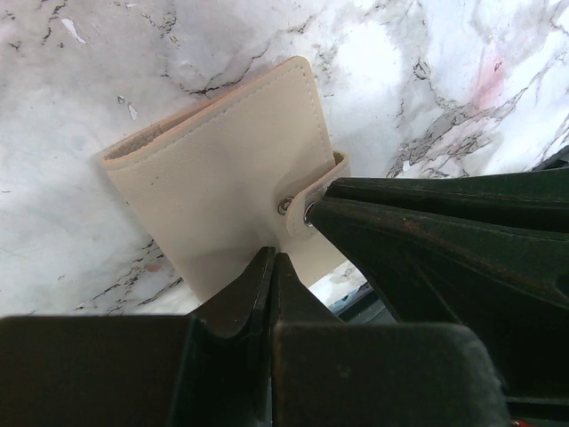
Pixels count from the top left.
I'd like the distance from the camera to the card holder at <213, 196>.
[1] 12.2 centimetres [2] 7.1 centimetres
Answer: 1
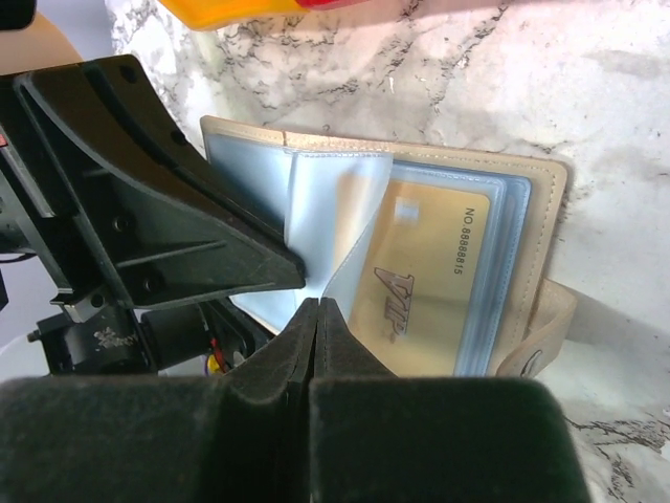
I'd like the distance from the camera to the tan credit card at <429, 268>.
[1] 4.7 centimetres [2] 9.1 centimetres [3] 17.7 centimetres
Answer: 3
